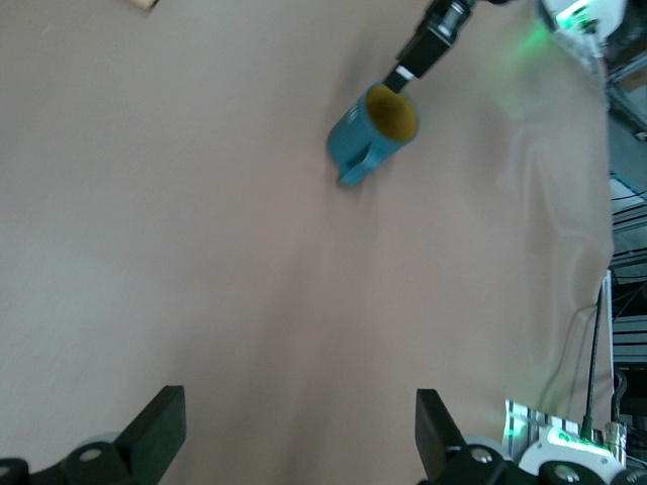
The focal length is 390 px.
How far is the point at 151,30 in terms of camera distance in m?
0.440

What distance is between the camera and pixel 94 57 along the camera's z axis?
15.89 inches

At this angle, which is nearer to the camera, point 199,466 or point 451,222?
point 199,466

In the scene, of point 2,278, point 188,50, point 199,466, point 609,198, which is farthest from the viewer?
point 609,198

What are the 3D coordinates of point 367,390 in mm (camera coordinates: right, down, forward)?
(47, 166, 452)

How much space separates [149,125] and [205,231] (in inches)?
5.03

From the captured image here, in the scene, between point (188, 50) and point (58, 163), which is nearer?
point (58, 163)

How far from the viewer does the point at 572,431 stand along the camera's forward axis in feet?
1.960

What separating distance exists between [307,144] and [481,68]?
0.443 meters

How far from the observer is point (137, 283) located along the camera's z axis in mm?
369

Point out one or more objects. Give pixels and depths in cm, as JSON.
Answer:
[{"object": "cup", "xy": [370, 125], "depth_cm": 43.0}]

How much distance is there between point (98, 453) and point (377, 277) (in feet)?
1.365

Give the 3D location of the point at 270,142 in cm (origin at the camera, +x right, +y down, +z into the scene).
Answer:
(-6.8, -12.6, 47.7)

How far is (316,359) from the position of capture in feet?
1.421

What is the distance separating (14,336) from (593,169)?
101.0 centimetres

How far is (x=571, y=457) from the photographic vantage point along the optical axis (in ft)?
1.664

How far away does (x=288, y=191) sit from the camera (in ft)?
1.545

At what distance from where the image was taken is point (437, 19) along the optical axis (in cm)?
39.4
